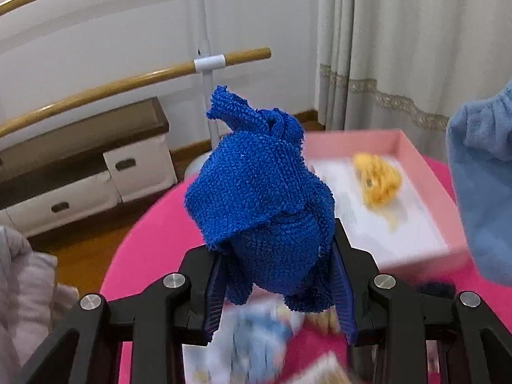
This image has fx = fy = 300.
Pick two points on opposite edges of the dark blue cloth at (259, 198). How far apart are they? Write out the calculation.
Physical span ≈ 5.0 cm
Edges: (185, 197), (333, 200)
Span in pixels = √((333 - 185)² + (200 - 197)²) = 148 px
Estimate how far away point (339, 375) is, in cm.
20.7
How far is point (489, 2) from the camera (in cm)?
75.2
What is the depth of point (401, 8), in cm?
112.3
